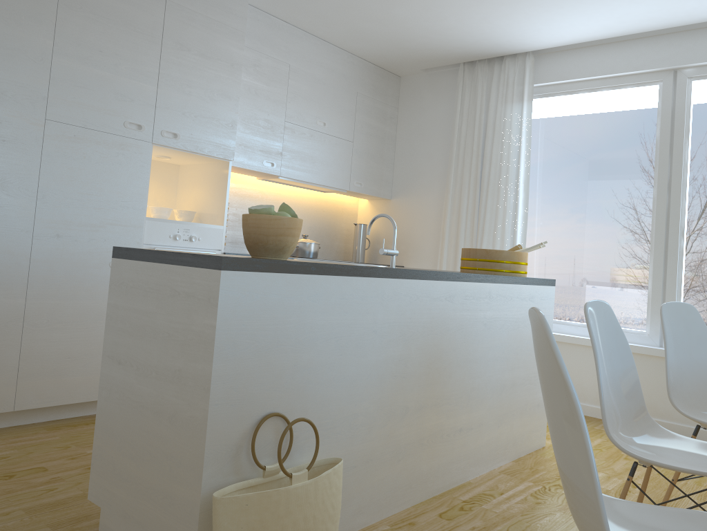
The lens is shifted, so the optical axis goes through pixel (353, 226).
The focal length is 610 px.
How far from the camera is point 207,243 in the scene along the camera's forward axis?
3870 millimetres

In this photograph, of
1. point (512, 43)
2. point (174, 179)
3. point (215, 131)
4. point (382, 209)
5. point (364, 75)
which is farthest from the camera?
point (382, 209)

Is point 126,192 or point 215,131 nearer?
point 126,192

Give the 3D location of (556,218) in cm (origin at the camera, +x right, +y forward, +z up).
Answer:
(157, 472, 7)

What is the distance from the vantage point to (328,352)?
80.9 inches

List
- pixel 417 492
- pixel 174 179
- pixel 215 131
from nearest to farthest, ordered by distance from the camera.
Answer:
pixel 417 492 → pixel 215 131 → pixel 174 179

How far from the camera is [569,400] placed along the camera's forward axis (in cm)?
109

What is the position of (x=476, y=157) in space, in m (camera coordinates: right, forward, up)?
(1.02, 5.04, 0.57)

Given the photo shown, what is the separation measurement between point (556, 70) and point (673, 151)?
1.07 m

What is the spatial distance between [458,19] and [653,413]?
9.78ft

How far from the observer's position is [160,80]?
356 cm

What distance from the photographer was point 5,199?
2.94 m

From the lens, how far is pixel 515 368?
124 inches

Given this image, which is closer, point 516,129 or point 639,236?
point 639,236

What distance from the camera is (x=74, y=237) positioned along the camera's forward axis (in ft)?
10.5

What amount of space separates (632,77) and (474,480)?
312 centimetres

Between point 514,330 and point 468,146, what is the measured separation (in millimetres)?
2297

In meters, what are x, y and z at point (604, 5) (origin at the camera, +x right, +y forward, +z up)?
(1.59, 3.88, 1.41)

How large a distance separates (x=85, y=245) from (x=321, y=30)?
2.47 m

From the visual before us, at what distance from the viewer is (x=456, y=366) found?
2699 mm

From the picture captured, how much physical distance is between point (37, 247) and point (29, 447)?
95 centimetres

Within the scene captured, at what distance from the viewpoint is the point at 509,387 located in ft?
10.2

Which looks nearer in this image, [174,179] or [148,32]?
[148,32]
